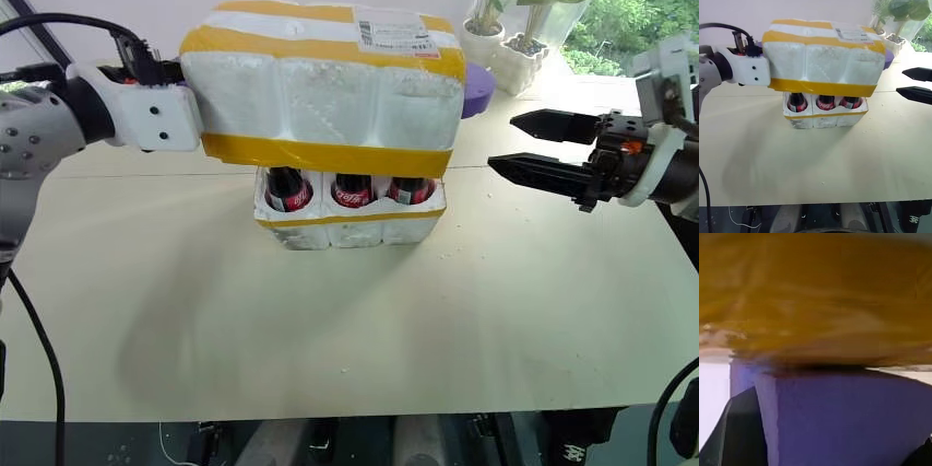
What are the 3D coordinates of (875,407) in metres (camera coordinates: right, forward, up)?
(0.008, 0.064, -0.008)

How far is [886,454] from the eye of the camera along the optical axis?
68 mm

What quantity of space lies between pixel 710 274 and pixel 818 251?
13 mm

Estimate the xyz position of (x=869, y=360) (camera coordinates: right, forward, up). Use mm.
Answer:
(7, 67, -2)

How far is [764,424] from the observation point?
6.8 centimetres

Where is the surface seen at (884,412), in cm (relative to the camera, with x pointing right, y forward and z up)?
(0.9, 6.5, -0.9)

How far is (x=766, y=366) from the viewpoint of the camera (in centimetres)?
6.9

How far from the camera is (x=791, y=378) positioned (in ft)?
0.201

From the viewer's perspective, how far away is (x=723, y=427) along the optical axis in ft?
0.235

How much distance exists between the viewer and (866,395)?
63mm

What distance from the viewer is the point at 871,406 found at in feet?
0.210

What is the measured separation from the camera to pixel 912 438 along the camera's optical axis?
0.069 meters

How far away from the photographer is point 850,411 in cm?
6.3
